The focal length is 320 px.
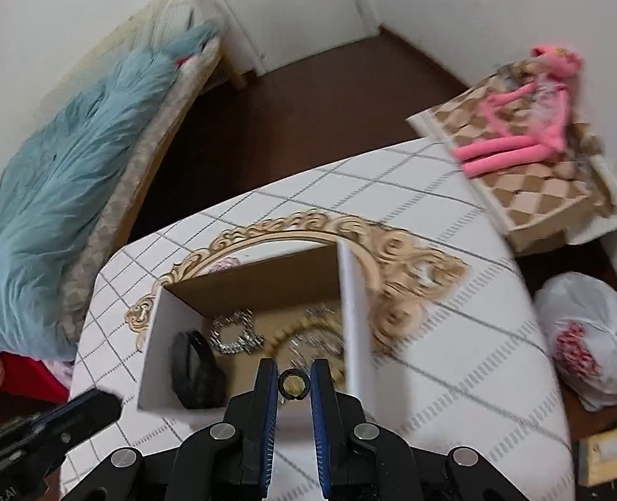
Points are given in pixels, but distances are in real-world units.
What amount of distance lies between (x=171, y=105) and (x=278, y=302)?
3.569 feet

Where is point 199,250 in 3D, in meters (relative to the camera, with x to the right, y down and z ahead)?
(-0.142, -0.001, 0.409)

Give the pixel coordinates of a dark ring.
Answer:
(293, 383)

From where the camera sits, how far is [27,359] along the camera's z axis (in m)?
0.447

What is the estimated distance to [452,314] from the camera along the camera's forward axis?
241mm

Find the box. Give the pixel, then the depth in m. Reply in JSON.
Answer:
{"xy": [356, 318], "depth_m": 0.203}

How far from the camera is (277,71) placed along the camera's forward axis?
2084 mm

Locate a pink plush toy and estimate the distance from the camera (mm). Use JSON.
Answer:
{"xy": [527, 140], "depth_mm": 580}

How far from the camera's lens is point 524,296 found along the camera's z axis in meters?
0.225

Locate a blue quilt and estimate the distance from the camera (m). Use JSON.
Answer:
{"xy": [75, 166], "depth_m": 0.634}

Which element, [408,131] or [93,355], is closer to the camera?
[93,355]

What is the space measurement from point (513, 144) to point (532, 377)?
601 millimetres

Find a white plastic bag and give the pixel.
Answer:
(595,339)

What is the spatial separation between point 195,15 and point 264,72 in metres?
0.699

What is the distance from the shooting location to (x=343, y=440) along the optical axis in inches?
2.92

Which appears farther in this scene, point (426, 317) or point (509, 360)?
point (426, 317)

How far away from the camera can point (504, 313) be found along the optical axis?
0.223m

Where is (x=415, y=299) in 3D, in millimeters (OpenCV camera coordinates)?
(91, 40, 263)

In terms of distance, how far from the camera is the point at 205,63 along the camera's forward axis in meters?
1.413

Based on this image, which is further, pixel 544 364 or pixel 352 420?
pixel 544 364

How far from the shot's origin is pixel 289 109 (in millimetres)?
1577

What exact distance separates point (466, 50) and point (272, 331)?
3.900 ft
